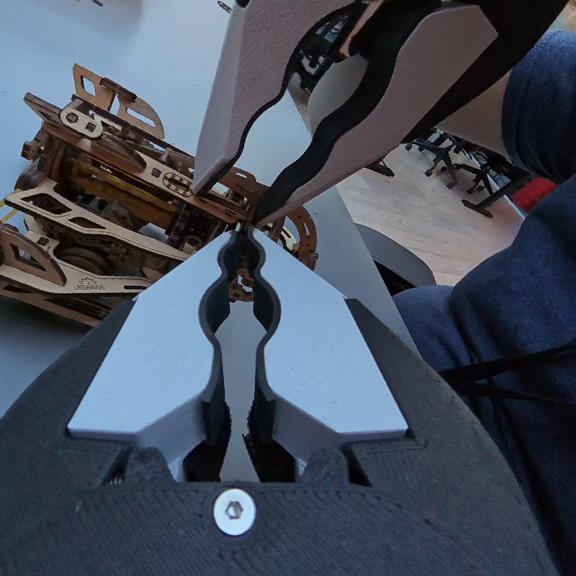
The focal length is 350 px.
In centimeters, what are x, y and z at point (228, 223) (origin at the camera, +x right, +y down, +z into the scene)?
(-2.7, -2.8, 14.8)

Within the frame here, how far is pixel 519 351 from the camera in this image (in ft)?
1.00

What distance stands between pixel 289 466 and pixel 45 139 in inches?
7.11

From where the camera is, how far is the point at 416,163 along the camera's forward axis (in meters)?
3.73

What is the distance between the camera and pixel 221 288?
101 millimetres

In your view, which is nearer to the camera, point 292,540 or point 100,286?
point 292,540

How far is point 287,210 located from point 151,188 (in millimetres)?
57

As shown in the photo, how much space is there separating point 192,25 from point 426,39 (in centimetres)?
46.0

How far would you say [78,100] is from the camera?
12.6 cm

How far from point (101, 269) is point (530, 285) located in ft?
1.06

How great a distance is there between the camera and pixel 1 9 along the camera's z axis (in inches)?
9.23

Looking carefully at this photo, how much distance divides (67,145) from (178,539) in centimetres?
13.5

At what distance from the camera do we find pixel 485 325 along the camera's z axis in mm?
340

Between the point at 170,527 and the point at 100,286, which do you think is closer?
the point at 170,527

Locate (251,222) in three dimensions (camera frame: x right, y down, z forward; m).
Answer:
(-0.017, -0.029, 0.150)

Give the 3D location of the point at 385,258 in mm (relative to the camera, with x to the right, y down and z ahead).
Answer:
(156, -54, 616)

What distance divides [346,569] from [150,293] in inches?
2.89

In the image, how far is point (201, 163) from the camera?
126mm

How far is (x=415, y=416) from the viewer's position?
72 millimetres

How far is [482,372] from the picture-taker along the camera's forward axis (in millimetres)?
312
